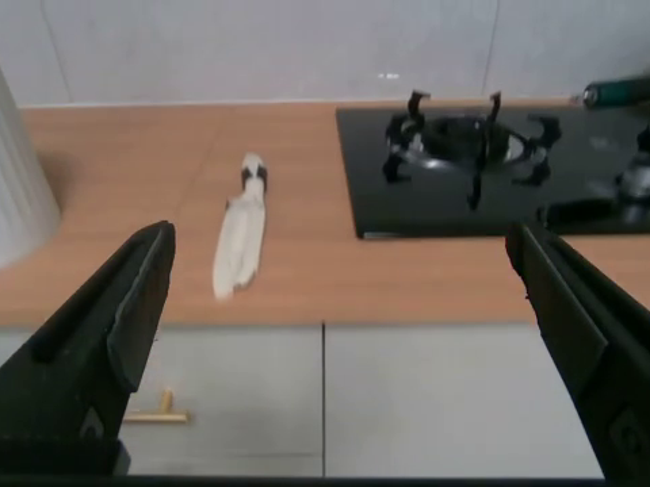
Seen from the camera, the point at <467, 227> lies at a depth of 445 millimeters.
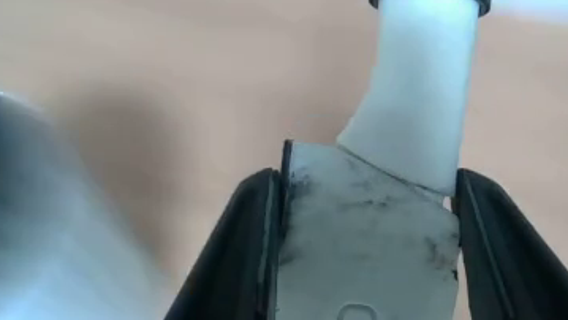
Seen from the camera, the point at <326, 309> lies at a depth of 126 millimeters.
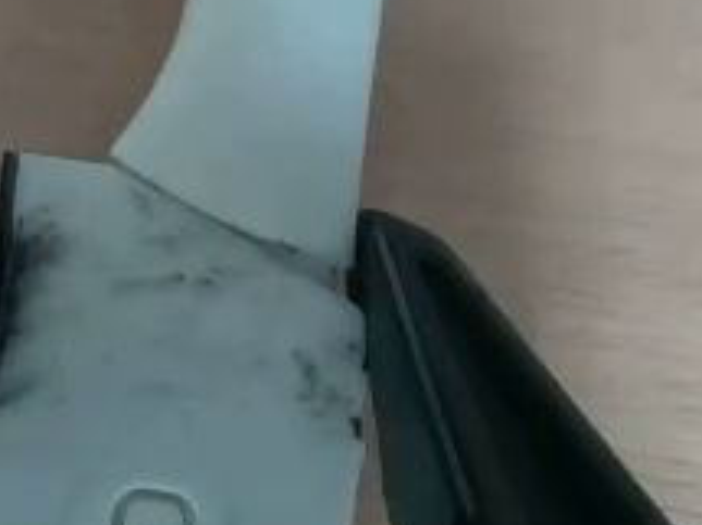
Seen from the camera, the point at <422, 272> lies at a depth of 121 millimeters.
